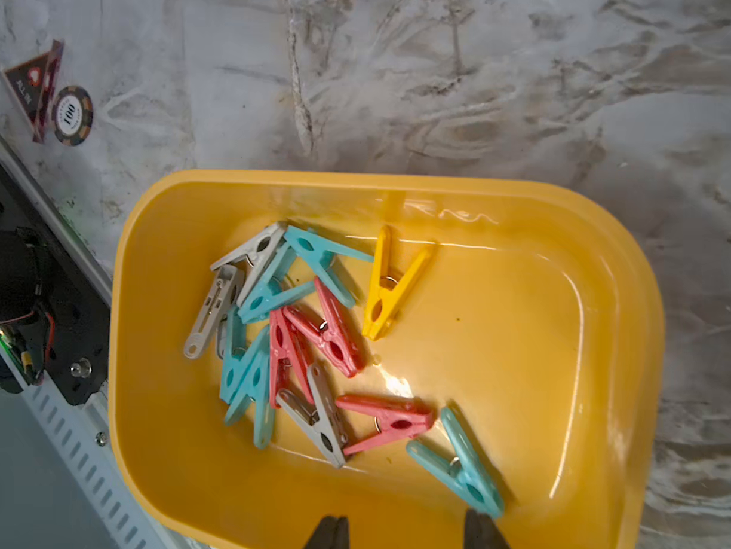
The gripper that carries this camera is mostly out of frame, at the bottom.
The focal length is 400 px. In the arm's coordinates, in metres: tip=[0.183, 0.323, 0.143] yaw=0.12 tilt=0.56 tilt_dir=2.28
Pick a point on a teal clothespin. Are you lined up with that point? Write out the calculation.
Teal clothespin: pixel (465, 476)
Going straight down, the gripper lands at: (488, 409)
Error right in the image ≈ -0.010 m
Error up in the image ≈ -0.030 m
Image right, in the arm's axes = (cos(yaw), sin(yaw)) = (cos(0.12), sin(0.12)) = (0.993, 0.120)
Image up, in the arm's axes = (-sin(yaw), cos(yaw)) = (-0.120, 0.993)
Move = error right * image right + error up * image up = -0.010 * (0.993, 0.120) + (-0.030) * (-0.120, 0.993) = (-0.006, -0.031) m
New position = tip + move = (0.183, 0.323) + (-0.006, -0.031) = (0.177, 0.292) m
Length of the move = sqrt((-0.006)^2 + (-0.031)^2) = 0.032 m
Lined up (within 0.02 m)? 0.032 >= 0.02, so no
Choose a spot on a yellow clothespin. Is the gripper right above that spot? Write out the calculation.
Yellow clothespin: pixel (386, 297)
Going straight down, the gripper lands at: (488, 409)
Error right in the image ≈ -0.052 m
Error up in the image ≈ 0.055 m
Image right, in the arm's axes = (cos(yaw), sin(yaw)) = (cos(0.12), sin(0.12)) = (0.993, 0.120)
Image up, in the arm's axes = (-sin(yaw), cos(yaw)) = (-0.120, 0.993)
Move = error right * image right + error up * image up = -0.052 * (0.993, 0.120) + 0.055 * (-0.120, 0.993) = (-0.058, 0.048) m
New position = tip + move = (0.183, 0.323) + (-0.058, 0.048) = (0.125, 0.371) m
Length of the move = sqrt((-0.058)^2 + 0.048^2) = 0.075 m
Lined up (within 0.02 m)? 0.075 >= 0.02, so no
